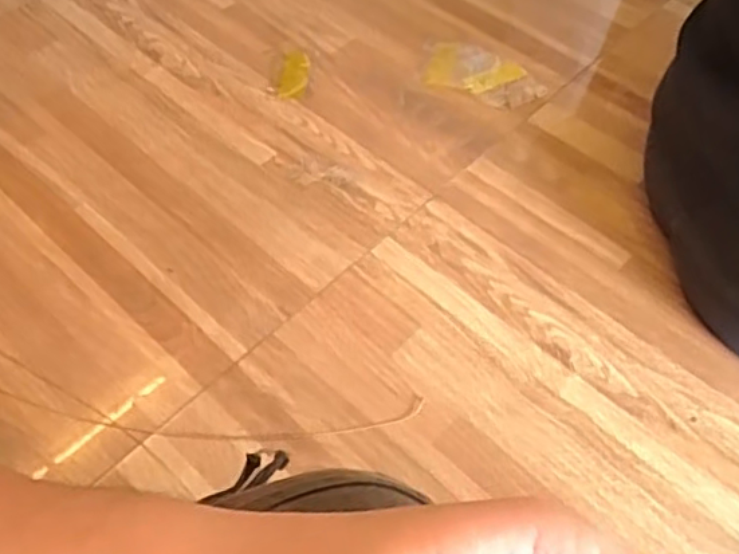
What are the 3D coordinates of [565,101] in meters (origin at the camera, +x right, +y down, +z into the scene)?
(0.232, -0.213, 0.931)

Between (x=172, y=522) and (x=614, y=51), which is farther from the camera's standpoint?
(x=614, y=51)

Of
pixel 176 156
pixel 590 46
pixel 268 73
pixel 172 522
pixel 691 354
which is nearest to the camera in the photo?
pixel 172 522

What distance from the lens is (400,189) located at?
831 millimetres

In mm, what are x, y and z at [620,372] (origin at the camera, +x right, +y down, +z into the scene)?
(225, 85, 722)

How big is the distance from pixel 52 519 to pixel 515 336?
1.817 ft

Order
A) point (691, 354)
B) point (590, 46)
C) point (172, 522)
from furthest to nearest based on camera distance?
point (590, 46), point (691, 354), point (172, 522)

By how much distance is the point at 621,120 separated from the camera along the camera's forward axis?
917mm

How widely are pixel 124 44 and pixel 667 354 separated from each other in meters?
0.721

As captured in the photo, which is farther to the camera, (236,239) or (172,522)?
(236,239)

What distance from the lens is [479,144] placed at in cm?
87.6

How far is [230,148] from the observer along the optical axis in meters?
0.847

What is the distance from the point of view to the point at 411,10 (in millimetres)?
1008

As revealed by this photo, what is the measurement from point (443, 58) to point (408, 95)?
78 mm

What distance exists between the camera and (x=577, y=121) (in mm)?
910

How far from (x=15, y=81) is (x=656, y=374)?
2.564ft

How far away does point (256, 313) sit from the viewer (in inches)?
28.40

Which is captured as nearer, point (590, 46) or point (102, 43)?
point (102, 43)

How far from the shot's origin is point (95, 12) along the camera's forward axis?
970 mm

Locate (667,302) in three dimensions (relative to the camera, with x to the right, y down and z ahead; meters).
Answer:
(0.286, 0.023, 0.773)

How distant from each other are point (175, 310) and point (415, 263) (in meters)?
0.245

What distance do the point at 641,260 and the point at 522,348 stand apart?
0.172m

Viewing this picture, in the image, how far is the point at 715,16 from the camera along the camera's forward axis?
2.390ft
